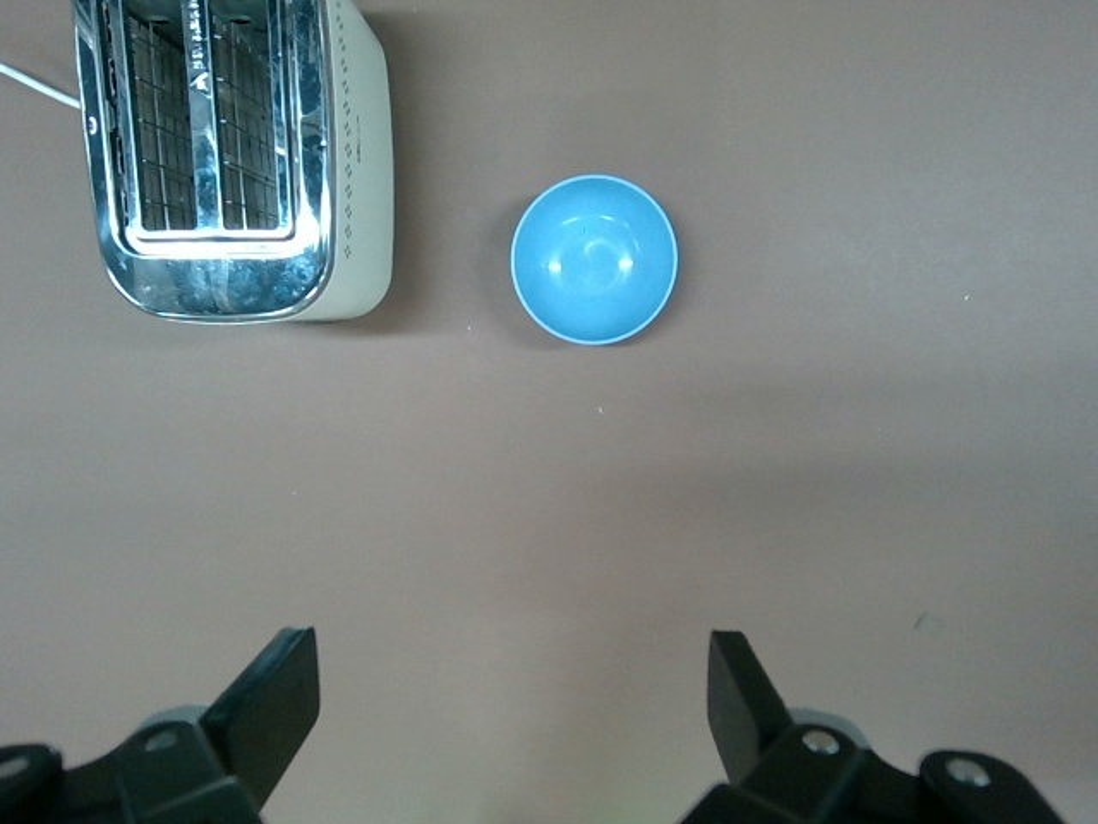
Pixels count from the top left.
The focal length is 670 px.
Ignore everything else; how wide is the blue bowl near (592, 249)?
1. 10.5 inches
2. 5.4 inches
2. 5.4 inches
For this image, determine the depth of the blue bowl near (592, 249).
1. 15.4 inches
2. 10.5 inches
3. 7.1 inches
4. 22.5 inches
4. 22.5 inches
